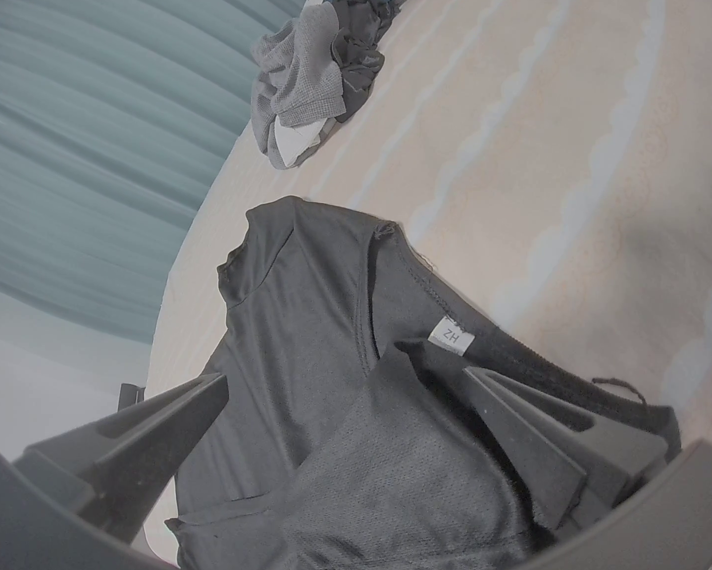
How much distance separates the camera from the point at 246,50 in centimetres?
93.4

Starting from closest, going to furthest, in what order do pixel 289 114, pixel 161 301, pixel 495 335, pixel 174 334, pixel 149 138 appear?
pixel 495 335 → pixel 289 114 → pixel 174 334 → pixel 149 138 → pixel 161 301

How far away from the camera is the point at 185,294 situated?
0.690 meters

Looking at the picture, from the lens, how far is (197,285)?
1.921 feet

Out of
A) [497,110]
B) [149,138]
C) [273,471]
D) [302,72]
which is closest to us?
[497,110]

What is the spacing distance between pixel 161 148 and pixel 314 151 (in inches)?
56.83

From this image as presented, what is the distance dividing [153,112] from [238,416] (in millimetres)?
1598

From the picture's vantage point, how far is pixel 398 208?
176 mm

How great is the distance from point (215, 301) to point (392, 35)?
52.1 centimetres

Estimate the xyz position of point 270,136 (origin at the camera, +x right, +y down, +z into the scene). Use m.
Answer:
(-0.135, -0.233, 0.349)

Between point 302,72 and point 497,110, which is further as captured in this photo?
point 302,72

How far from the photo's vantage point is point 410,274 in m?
0.152

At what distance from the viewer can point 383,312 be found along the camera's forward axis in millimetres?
160

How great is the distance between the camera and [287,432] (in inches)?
7.21

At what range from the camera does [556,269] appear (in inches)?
3.84

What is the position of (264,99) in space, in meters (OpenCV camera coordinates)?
(-0.139, -0.282, 0.316)

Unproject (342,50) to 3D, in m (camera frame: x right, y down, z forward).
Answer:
(-0.013, -0.299, 0.247)

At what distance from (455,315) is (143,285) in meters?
2.279

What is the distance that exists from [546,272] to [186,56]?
1664 mm

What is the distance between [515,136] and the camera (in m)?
0.121

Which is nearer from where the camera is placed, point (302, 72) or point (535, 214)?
point (535, 214)

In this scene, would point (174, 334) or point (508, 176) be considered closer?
point (508, 176)

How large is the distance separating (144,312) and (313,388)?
2.430 metres
